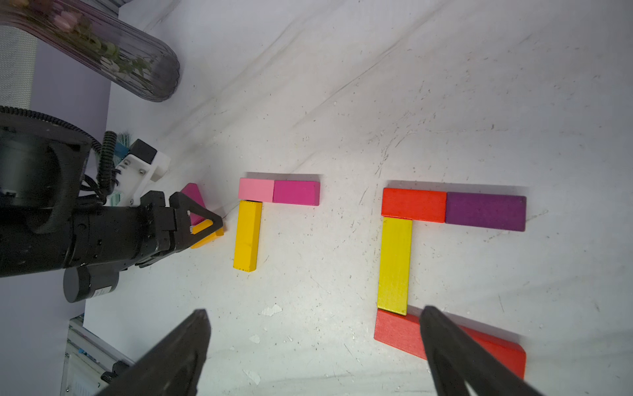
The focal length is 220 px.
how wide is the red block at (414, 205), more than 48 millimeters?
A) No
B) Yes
A
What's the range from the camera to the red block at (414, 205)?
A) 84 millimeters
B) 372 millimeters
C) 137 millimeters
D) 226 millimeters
D
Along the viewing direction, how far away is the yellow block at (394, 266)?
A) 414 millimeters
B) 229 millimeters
B
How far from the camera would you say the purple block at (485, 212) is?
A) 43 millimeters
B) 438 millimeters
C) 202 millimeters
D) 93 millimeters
C
